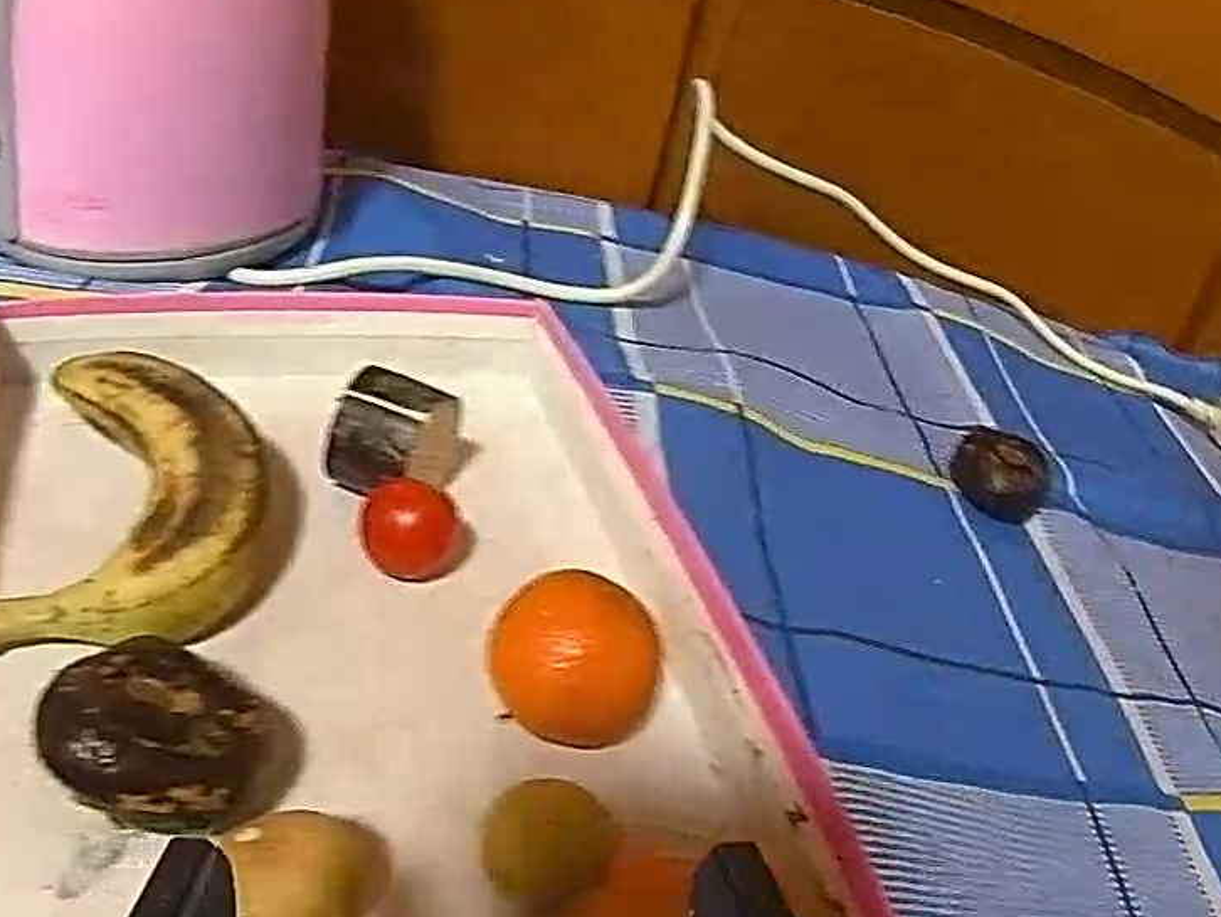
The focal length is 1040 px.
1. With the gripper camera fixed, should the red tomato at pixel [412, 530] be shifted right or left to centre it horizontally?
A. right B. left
A. right
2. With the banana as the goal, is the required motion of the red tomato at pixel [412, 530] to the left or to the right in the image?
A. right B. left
B. left
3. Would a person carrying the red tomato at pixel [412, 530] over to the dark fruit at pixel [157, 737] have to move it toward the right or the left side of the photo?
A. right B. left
B. left
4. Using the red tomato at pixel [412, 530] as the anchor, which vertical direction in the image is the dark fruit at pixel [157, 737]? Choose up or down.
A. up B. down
B. down
